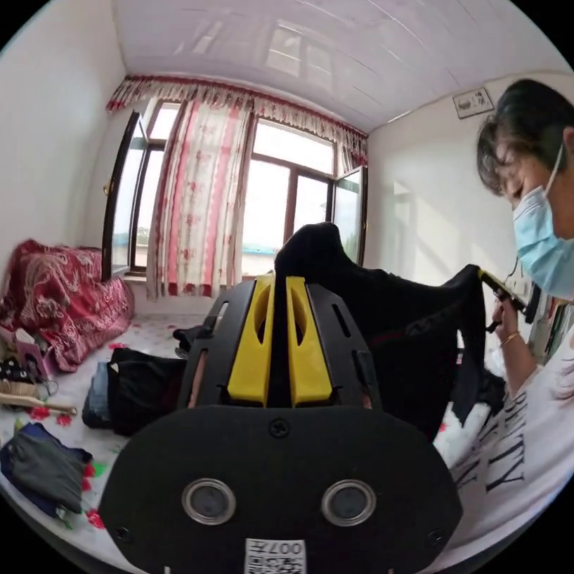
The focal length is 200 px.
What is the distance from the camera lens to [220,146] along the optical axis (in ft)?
6.845

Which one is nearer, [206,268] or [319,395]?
[319,395]

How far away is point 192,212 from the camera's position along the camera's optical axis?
2178 mm

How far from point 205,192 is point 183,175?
36.6cm

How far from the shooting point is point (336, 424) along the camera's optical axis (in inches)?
1.94

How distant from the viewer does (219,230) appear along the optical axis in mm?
2360

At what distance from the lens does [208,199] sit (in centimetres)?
221.7

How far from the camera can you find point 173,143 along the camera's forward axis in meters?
1.847

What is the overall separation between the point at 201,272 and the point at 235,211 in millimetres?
907

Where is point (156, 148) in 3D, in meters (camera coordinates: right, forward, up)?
(-1.809, 1.941, 1.877)

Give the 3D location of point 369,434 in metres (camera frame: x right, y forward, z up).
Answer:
(0.024, 0.046, -0.044)

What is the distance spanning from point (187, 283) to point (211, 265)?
392 millimetres

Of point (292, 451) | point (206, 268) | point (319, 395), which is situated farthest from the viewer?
point (206, 268)

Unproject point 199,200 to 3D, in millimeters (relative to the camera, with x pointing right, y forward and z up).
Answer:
(-1097, 2173, 1066)

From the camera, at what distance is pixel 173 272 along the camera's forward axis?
224.9cm

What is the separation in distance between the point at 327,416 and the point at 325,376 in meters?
0.018

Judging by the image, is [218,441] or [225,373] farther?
[225,373]

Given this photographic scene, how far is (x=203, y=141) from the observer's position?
1983 millimetres

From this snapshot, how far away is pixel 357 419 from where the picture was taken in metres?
0.050

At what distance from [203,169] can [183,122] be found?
758mm

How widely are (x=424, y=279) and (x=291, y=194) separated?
2.123 metres

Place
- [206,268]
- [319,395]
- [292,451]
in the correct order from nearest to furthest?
[292,451]
[319,395]
[206,268]
